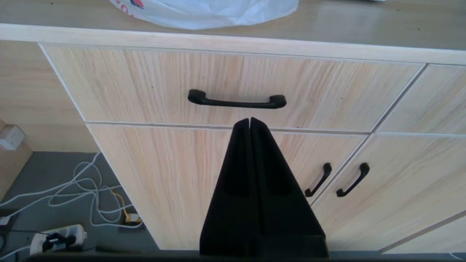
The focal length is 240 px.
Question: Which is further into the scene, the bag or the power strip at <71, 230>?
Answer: I'd go with the power strip.

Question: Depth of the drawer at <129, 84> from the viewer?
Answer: About 10.4 inches.

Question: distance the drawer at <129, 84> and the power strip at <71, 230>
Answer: About 39.1 inches, straight-line.

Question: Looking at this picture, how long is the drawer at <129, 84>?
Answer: I'd put the drawer at <129, 84> at 14.9 inches.

